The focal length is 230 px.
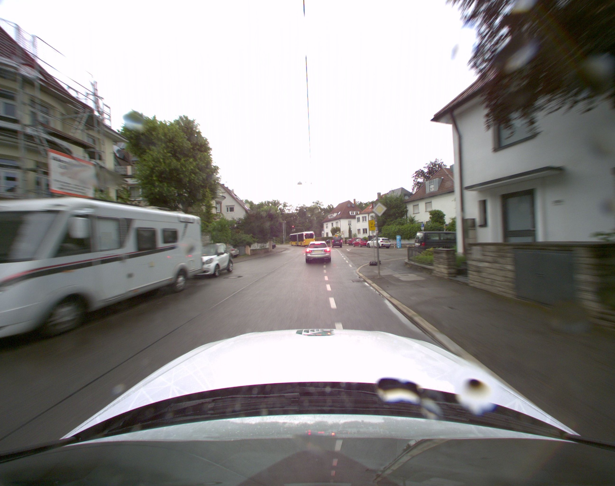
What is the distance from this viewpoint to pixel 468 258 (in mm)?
6688

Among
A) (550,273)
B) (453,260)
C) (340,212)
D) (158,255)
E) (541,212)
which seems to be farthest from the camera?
(340,212)

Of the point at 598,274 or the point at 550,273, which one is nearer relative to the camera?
the point at 598,274

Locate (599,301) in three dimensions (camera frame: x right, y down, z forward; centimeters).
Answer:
(459, 94, 367)

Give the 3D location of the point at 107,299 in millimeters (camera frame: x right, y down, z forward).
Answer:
(-4315, 1214, 4861)

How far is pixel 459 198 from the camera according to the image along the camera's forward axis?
9.52 metres

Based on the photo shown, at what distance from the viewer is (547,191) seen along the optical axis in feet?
22.5

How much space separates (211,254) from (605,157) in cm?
1373

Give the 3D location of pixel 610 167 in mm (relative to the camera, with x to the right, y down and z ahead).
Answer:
(7418, -1811, 5720)

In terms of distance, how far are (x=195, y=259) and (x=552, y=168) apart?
11629 mm

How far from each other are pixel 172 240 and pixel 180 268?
2.99 feet

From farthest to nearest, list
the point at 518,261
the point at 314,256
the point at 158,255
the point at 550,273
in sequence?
the point at 314,256 > the point at 158,255 > the point at 518,261 > the point at 550,273

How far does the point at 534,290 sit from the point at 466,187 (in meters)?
5.05

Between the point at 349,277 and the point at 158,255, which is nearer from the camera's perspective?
the point at 158,255

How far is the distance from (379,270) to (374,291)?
12.8 ft

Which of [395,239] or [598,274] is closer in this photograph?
[598,274]

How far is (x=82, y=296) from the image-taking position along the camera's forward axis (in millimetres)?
4579

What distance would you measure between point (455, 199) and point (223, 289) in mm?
9737

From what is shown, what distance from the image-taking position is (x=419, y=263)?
1080 centimetres

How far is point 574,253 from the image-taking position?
388 cm

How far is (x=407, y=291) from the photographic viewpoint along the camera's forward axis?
6597 millimetres

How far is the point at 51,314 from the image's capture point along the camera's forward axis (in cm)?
389

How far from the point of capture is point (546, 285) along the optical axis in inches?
173
